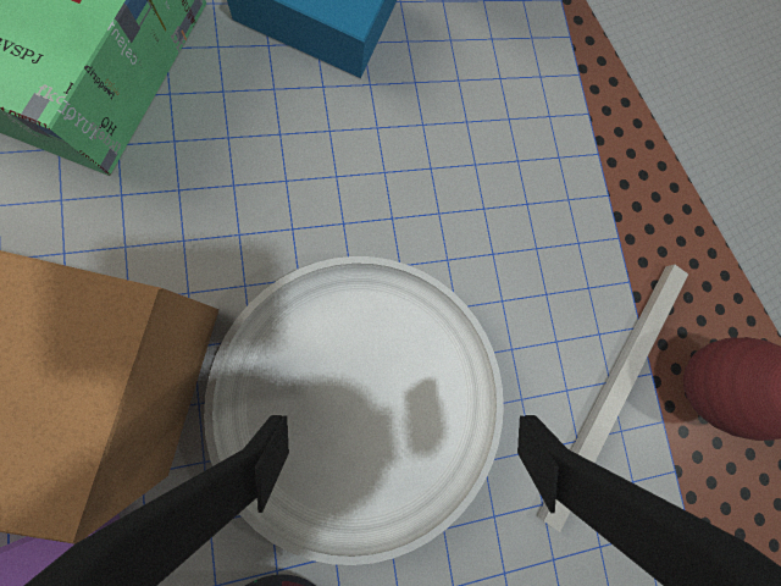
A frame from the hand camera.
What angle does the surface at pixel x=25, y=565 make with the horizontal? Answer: 0°
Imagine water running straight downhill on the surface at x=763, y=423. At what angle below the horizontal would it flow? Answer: 50°
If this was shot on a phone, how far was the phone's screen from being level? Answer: 12°
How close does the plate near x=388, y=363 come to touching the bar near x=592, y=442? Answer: 0.038 m
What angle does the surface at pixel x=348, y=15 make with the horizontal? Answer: 0°
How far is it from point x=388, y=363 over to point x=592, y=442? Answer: 0.108 m
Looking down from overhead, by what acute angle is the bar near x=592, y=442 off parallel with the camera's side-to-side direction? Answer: 56°
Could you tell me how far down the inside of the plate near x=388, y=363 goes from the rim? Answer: 0.009 m
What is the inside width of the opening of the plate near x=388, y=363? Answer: 0.125 m
